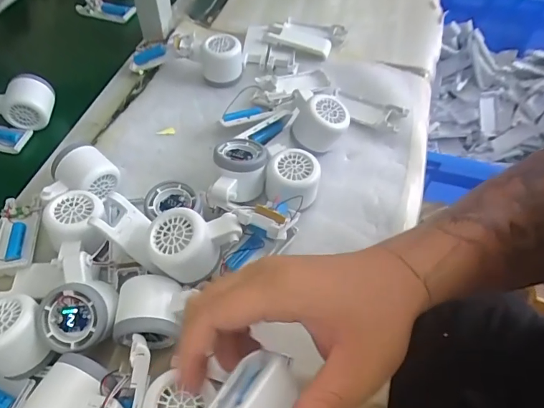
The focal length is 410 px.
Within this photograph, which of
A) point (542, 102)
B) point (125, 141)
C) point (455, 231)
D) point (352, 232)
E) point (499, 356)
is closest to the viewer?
point (455, 231)

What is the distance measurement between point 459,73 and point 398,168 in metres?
0.537

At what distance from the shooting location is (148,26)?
2.153 feet

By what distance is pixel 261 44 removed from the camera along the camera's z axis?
0.642 meters

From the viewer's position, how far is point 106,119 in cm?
56.4

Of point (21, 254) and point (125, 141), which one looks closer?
point (21, 254)

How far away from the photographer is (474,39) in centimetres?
92.5

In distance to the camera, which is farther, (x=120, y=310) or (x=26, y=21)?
(x=26, y=21)

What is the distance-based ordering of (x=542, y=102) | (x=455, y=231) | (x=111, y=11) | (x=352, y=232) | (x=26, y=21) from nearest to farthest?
(x=455, y=231) < (x=352, y=232) < (x=111, y=11) < (x=542, y=102) < (x=26, y=21)

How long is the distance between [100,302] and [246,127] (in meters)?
0.280

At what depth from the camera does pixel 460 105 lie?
0.906m

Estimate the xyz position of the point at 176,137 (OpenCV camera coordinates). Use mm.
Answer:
(-127, -88, 538)

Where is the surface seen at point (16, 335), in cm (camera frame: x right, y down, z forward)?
(-21.1, 10.9, 32.3)

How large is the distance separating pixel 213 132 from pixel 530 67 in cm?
74.2

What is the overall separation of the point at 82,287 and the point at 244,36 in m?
0.496

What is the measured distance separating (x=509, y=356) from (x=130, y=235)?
1.187 feet

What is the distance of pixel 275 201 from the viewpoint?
45.2cm

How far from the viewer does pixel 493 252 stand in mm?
281

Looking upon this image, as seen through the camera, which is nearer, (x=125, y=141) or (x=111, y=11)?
(x=125, y=141)

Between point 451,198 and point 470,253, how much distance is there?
0.412 m

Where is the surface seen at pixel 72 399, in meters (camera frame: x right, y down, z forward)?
(-0.149, 0.145, 0.295)

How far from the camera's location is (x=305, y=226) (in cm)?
46.0

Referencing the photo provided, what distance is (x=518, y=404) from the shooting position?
0.377 meters
